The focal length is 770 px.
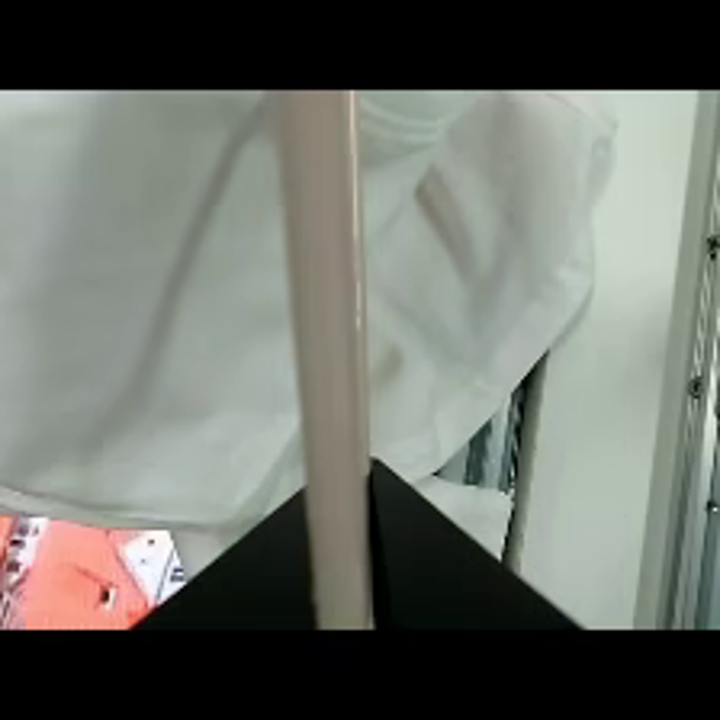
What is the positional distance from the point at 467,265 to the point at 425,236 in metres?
0.02

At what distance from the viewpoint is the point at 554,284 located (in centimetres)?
34.3

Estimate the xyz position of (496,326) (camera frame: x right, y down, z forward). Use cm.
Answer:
(7.1, -2.0, 34.2)

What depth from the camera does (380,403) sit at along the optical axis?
332mm

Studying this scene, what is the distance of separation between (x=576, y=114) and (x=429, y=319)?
0.11 metres

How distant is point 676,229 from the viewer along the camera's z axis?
0.36m

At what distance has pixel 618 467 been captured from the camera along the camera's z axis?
1.160ft

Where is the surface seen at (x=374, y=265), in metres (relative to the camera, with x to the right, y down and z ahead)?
(0.017, -0.047, 0.337)

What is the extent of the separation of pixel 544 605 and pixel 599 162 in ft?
0.91

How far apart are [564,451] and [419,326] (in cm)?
8.8

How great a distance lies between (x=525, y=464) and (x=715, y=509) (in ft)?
0.30

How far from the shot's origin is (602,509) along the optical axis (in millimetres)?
352

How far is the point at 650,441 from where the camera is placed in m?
0.36

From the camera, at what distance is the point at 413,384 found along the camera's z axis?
0.34 meters

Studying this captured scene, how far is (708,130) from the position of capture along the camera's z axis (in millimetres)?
362

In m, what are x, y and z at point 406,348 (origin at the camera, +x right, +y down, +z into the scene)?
(0.031, -0.010, 0.336)

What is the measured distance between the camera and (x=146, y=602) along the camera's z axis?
316 mm

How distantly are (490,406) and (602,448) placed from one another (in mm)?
59
